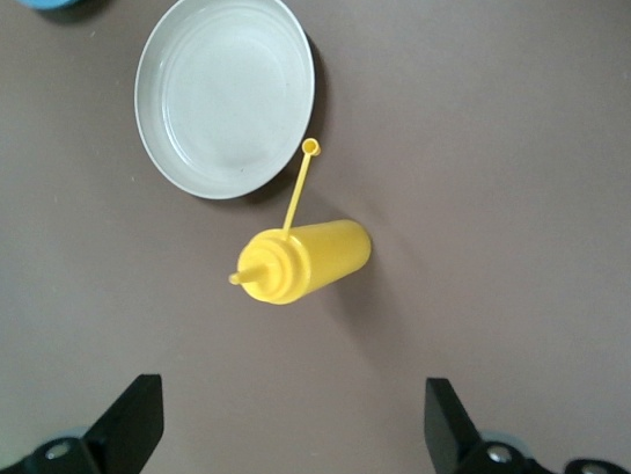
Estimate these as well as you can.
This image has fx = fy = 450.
Under 100 cm from the camera, the surface at (164, 64)? True or false? True
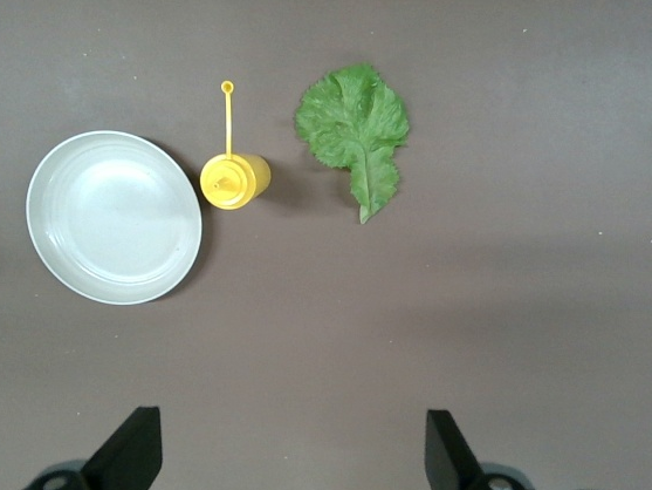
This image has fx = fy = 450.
Under 20 cm from the camera, the surface at (378, 206)? True or false? False
